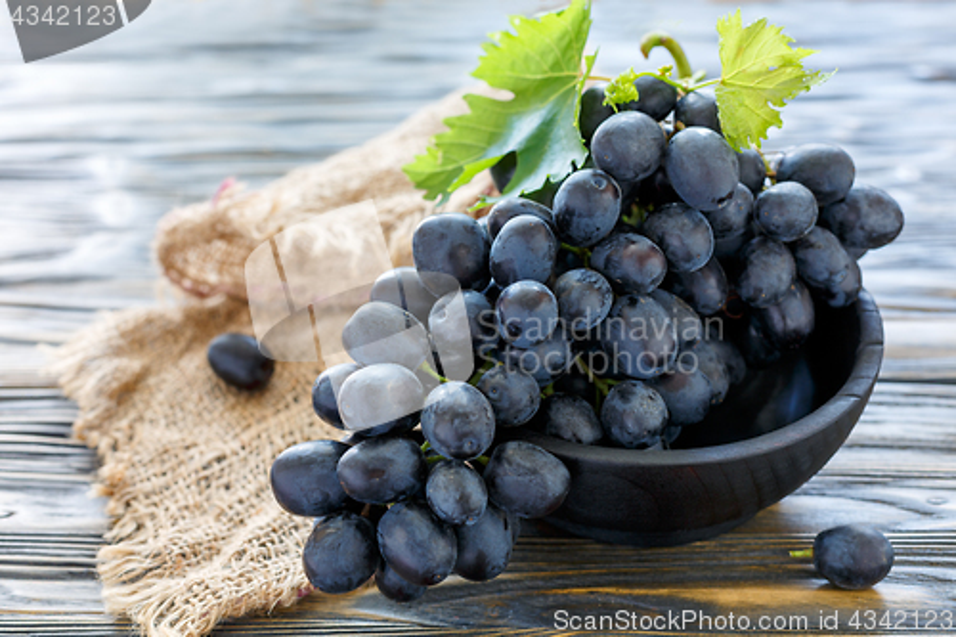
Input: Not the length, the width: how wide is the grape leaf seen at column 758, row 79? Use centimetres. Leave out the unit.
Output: 3.9
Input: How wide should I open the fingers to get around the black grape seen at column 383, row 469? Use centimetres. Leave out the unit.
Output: 1.8
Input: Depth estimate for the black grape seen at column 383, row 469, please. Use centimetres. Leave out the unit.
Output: 26.8
